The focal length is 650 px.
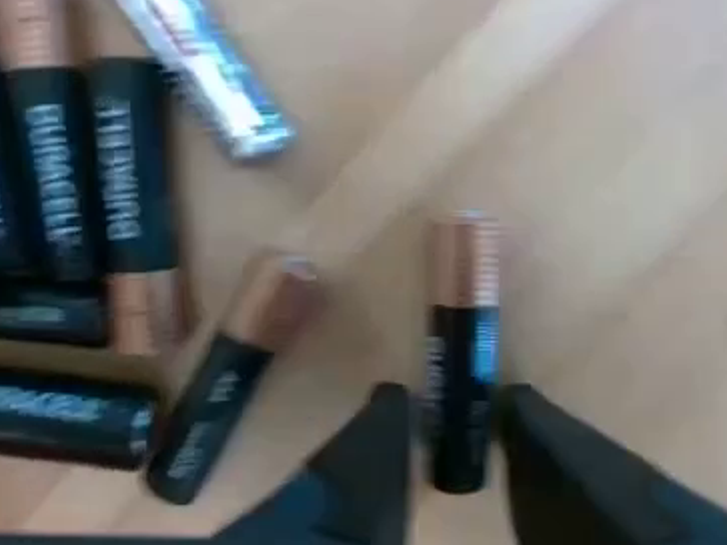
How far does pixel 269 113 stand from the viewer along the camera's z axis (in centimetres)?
8.5

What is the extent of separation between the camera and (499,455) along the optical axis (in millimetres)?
97

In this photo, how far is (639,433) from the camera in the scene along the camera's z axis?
0.096 metres

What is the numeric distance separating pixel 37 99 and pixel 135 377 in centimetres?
3.9

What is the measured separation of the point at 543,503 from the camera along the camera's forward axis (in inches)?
3.01

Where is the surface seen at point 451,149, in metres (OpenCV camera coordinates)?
(0.012, -0.016, 0.088)

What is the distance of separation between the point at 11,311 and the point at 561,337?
76 mm

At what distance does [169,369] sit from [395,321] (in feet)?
0.107

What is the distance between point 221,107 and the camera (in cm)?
8.1

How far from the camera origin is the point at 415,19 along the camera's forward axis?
0.085 metres

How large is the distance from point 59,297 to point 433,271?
0.050 metres

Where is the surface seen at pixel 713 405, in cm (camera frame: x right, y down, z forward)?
(5.3, 2.0, 9.5)

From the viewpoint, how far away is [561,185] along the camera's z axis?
8.9 cm

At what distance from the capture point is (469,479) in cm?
8.8

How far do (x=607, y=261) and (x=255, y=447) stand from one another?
0.058 metres

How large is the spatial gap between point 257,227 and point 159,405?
0.094 feet

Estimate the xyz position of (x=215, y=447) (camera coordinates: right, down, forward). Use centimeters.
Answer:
(-2.1, 2.4, 8.9)

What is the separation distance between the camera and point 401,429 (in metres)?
0.086
